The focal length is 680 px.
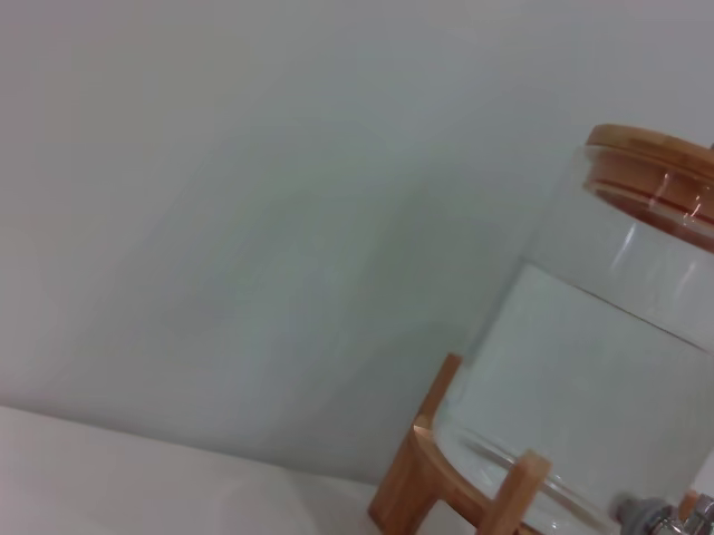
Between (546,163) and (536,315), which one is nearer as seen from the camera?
(536,315)

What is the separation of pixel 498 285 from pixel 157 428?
28.2 cm

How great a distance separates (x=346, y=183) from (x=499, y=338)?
15.6 centimetres

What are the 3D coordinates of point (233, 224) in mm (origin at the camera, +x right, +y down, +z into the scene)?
(-79, -31, 461)

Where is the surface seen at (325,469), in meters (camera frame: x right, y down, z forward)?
(-0.020, 0.162, 0.552)

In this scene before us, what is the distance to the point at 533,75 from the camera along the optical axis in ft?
1.633

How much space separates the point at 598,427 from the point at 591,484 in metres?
0.033

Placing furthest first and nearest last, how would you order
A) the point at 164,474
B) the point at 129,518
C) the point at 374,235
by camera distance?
the point at 374,235 > the point at 164,474 > the point at 129,518

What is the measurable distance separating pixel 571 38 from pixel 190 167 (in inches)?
11.40

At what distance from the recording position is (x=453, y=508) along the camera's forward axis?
369 millimetres

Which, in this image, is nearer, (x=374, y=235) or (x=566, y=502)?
(x=566, y=502)

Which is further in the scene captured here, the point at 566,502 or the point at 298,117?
the point at 298,117

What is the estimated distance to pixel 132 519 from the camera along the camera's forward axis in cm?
39.0

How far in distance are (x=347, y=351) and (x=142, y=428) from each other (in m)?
0.158

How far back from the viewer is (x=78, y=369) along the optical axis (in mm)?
458

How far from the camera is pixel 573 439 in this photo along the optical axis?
1.227ft

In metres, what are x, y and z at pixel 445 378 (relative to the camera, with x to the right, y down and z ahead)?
(0.068, 0.077, 0.487)

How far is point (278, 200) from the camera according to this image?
46.6cm

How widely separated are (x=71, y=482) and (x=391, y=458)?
264 millimetres

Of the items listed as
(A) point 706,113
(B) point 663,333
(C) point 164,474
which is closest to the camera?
(B) point 663,333

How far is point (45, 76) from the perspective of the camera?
0.398 metres

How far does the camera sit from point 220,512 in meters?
0.437

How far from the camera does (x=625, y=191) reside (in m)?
0.365
